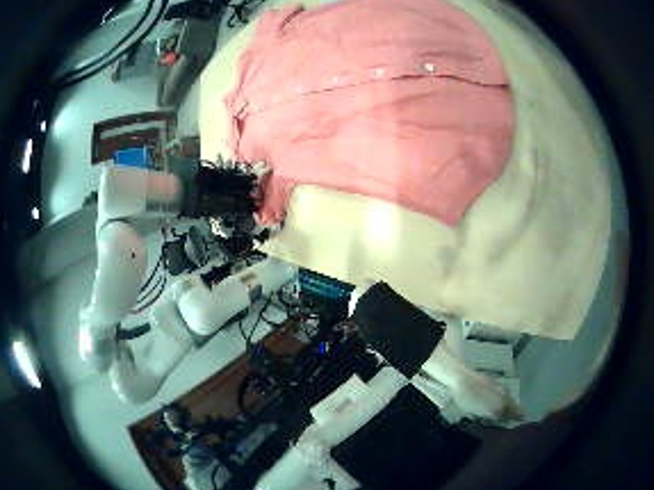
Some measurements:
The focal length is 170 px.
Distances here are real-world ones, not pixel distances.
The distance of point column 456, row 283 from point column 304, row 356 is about 32.4cm.
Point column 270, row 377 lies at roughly 23.4cm from the camera.
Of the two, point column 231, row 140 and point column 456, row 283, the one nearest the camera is point column 456, row 283.
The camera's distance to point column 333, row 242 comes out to 34.5cm.
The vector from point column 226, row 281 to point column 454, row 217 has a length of 48.0cm.
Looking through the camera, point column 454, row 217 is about 20.6cm away.
